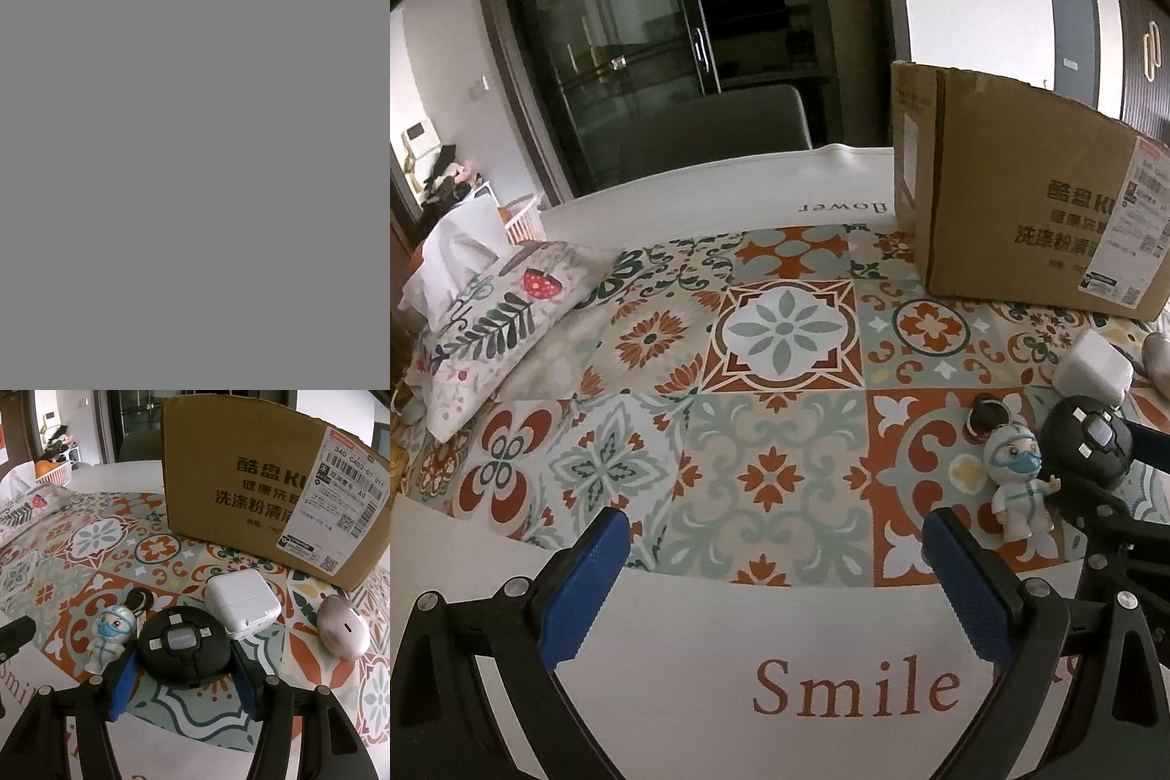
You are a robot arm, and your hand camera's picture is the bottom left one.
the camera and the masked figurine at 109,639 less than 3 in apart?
No.

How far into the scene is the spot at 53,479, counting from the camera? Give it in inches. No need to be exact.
13 in.

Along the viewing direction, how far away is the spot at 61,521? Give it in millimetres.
248 mm.

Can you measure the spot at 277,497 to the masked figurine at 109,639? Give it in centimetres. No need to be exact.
16 cm.

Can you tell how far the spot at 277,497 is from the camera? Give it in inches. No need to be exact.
5 in.

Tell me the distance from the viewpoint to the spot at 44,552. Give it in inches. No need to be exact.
8 in.

